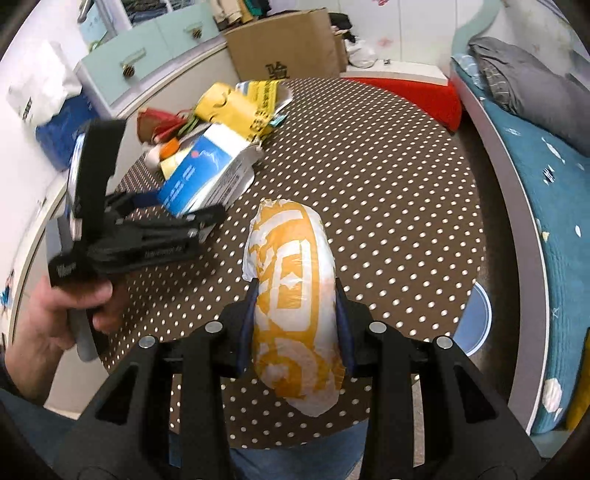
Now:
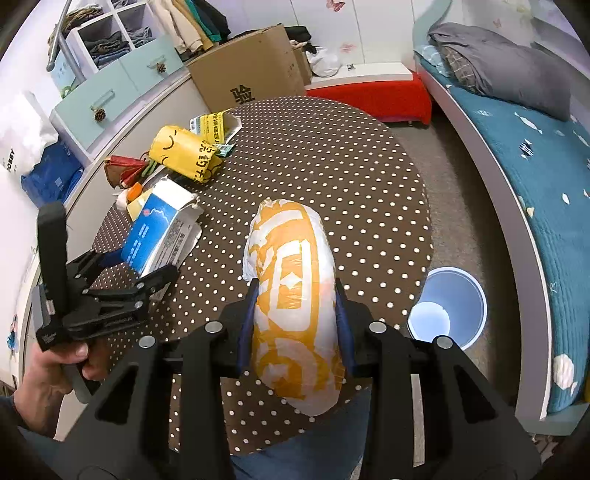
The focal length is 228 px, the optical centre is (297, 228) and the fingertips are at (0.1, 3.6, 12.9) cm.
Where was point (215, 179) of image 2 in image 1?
[263, 147]
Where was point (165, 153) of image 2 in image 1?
[215, 111]
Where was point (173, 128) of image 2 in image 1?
[226, 87]
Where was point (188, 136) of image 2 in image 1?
[242, 97]
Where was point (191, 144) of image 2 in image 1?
[246, 106]
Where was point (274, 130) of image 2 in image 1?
[323, 109]
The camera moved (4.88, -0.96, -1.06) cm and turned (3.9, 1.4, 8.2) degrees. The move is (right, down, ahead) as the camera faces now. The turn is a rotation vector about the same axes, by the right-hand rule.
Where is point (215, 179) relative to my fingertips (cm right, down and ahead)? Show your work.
Match in image 1: (263, 147)
Lens distortion: too large to triangulate
Depth by eye ≈ 28.3 cm
Right of the camera ≈ -10.8 cm
Down from the camera ≈ -6.5 cm
From the fingertips = (right, down, depth) - fingertips = (-10.8, -6.5, 28.3) - (0.1, 3.6, 12.9) = (-10.9, -10.1, 15.4) cm
Between the fingers? no
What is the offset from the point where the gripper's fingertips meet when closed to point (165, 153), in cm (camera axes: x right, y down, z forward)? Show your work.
Match in image 1: (215, 111)
Lens distortion: too large to triangulate
Depth by eye ≈ 23.5 cm
Right of the camera ≈ -16.2 cm
Down from the camera ≈ -9.2 cm
From the fingertips = (right, down, depth) - fingertips = (-16.2, -9.2, 23.5) - (0.1, 3.6, 12.9) = (-16.3, -12.8, 10.6) cm
Between the fingers? no
